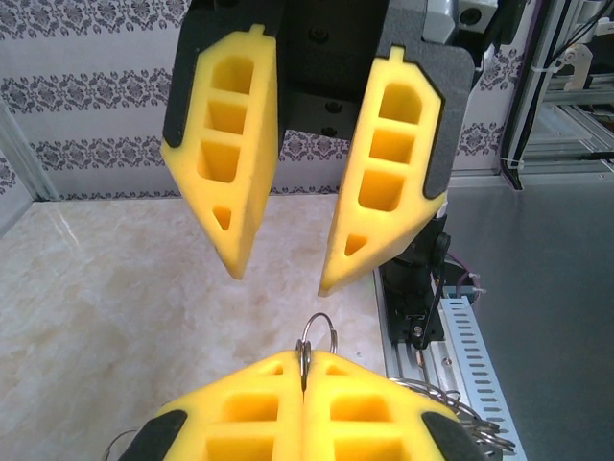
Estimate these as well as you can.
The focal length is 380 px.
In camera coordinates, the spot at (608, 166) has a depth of 30.0 inches.
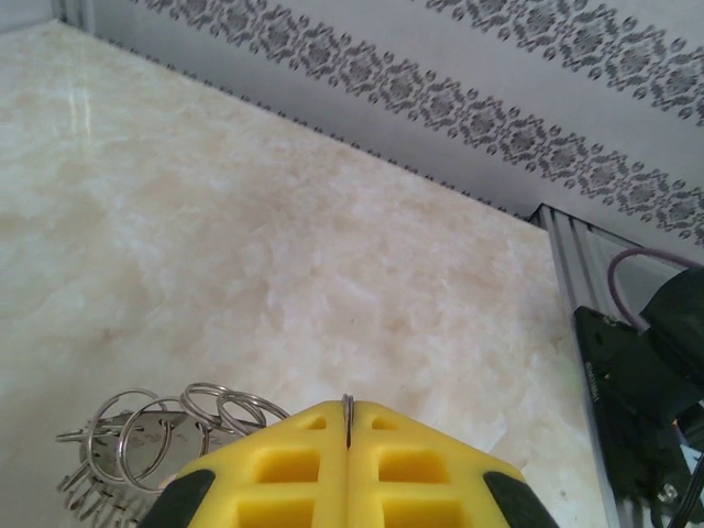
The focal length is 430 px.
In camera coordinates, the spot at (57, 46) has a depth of 20.4 inches.
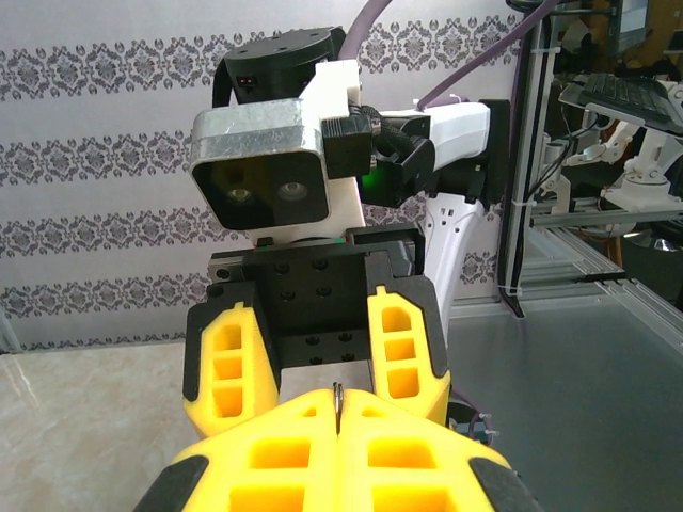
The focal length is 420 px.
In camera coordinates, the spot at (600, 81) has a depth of 26.7 inches.
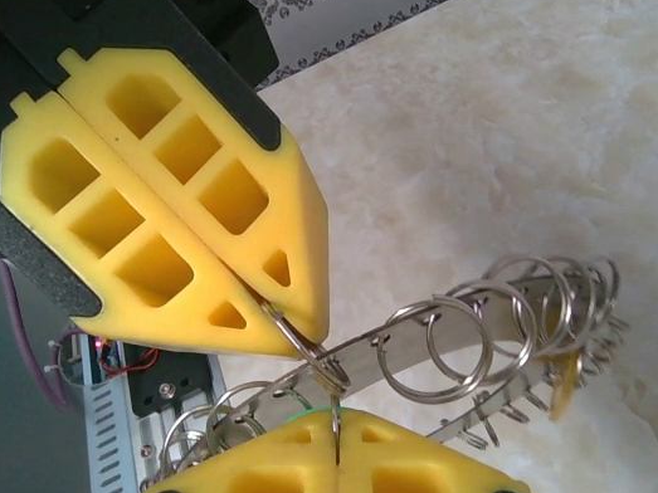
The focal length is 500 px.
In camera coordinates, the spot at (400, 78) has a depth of 22.6 inches.
